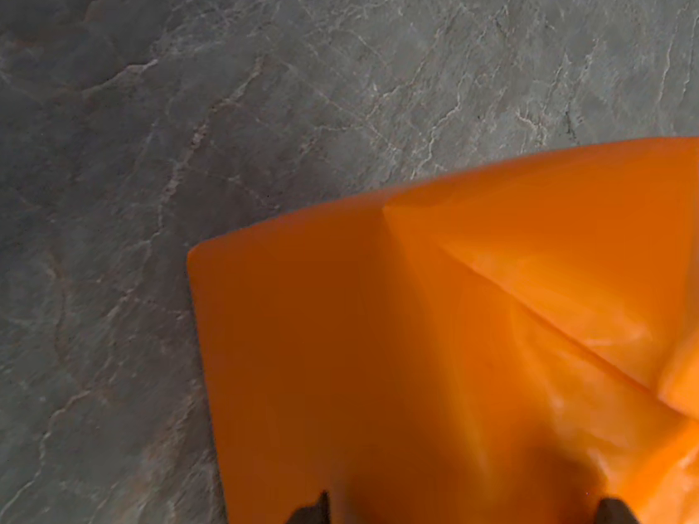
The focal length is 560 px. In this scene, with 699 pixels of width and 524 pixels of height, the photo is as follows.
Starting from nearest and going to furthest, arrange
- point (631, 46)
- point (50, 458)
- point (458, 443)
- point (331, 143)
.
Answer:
point (458, 443) → point (50, 458) → point (331, 143) → point (631, 46)

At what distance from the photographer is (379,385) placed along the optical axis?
0.087 meters

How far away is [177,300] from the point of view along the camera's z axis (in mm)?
191

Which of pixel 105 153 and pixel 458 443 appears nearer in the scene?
pixel 458 443

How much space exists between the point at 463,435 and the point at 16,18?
16.8 centimetres

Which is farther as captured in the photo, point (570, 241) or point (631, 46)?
point (631, 46)

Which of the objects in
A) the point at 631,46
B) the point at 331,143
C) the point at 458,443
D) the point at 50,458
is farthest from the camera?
the point at 631,46

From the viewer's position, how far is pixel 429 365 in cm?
8.0

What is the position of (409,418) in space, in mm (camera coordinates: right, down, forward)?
(9, 21, 83)

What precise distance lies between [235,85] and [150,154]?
36mm

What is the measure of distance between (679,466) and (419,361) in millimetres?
57

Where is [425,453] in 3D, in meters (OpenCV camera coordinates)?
(0.012, 0.026, 0.082)

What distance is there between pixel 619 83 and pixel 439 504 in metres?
0.282

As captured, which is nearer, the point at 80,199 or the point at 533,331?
the point at 533,331

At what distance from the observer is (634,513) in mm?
93

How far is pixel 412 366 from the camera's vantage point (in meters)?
0.081

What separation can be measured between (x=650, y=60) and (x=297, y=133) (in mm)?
232

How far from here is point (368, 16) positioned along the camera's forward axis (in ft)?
0.728

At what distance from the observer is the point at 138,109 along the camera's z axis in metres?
0.187

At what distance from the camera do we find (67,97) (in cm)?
17.9

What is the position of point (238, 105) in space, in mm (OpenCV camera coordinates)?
(-36, -51, 200)

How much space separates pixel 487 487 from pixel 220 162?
0.477 ft

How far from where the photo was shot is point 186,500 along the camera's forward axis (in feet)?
0.631
